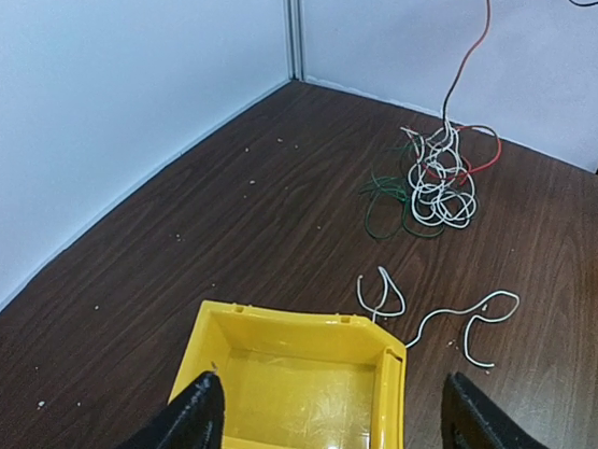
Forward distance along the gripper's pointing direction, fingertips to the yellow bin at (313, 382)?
6.0 in
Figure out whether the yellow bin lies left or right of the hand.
left
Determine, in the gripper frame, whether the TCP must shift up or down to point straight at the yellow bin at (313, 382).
down
